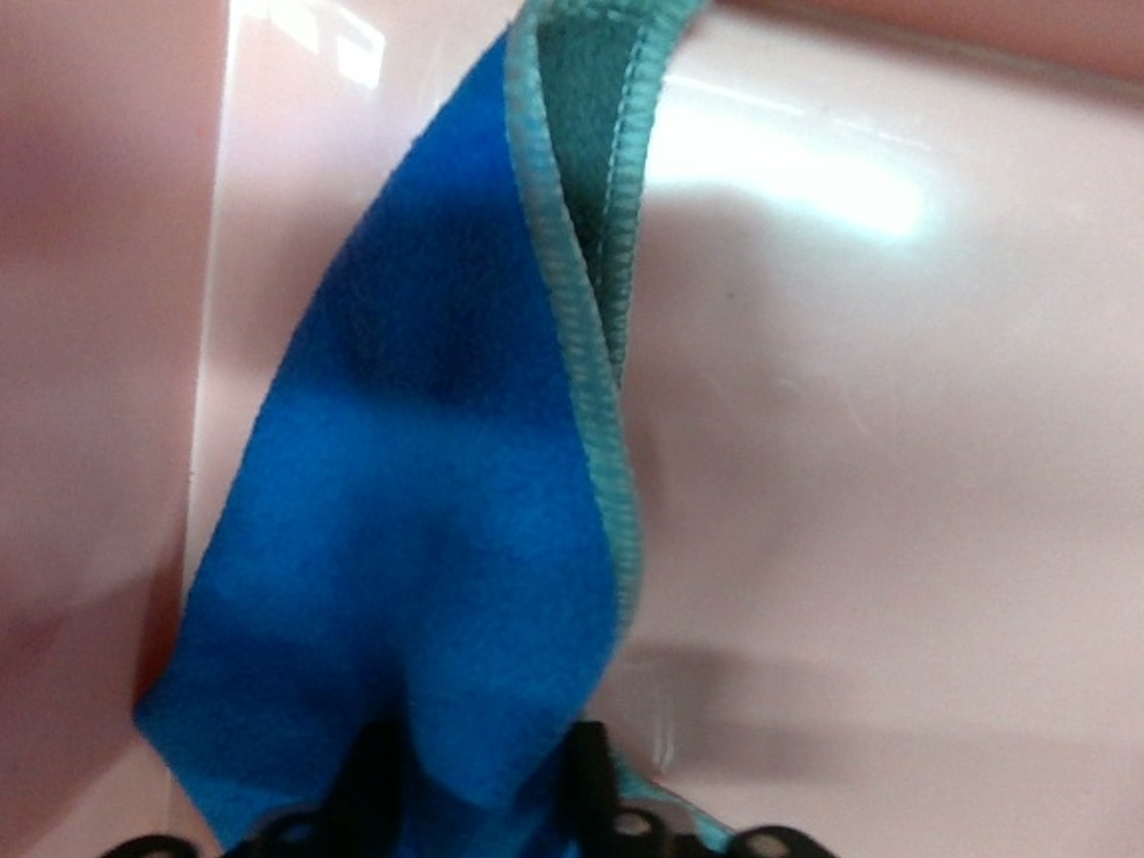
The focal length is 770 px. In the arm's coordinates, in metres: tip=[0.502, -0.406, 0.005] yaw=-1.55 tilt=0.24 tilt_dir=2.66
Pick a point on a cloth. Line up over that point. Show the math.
Cloth: at (422, 561)
Where the gripper would land: (484, 759)
Gap right in the picture ≈ -0.007 m
Gap up in the picture ≈ 0.054 m
Picture right, in the arm's axes = (cos(yaw), sin(yaw)) = (cos(-1.55), sin(-1.55)) = (0.021, -1.000)
Picture up, in the arm's axes = (-sin(yaw), cos(yaw)) = (1.000, 0.021)
Move = gap right · picture right + gap up · picture up = -0.007 · (0.021, -1.000) + 0.054 · (1.000, 0.021) = (0.054, 0.008) m
Goal = tip + move = (0.502, -0.406) + (0.054, 0.008) = (0.556, -0.398) m
Distance to move = √(0.054² + 0.008²) = 0.055 m
Lined up before moving (within 0.02 m)? 0.055 ≥ 0.02, so no
